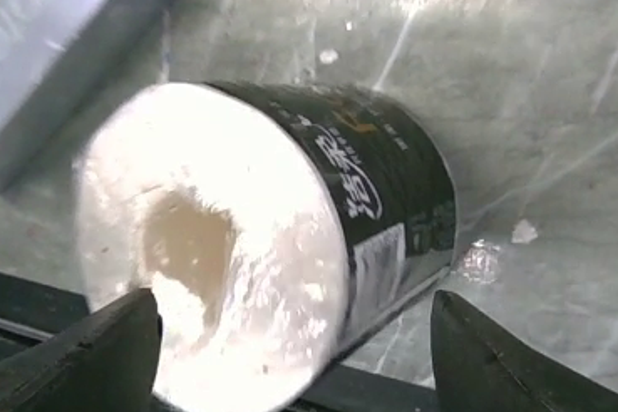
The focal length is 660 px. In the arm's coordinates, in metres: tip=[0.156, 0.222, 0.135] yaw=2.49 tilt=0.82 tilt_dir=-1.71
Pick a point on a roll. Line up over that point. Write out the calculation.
Roll: pixel (282, 215)
Where the gripper would land: (354, 276)
Offset right in the image ≈ -0.017 m
Offset up in the image ≈ 0.017 m
Image right, in the arm's axes = (cos(yaw), sin(yaw)) = (cos(2.49), sin(2.49)) = (-0.795, 0.606)
Image up, in the arm's axes = (-sin(yaw), cos(yaw)) = (-0.606, -0.795)
Move = offset right × image right + offset up × image up = -0.017 × (-0.795, 0.606) + 0.017 × (-0.606, -0.795) = (0.003, -0.024) m
New position = tip + move = (0.156, 0.222) + (0.003, -0.024) = (0.159, 0.198) m
Length of the move = √(0.003² + (-0.024)²) = 0.024 m
Lined up already (within 0.02 m)? 0.024 ≥ 0.02, so no
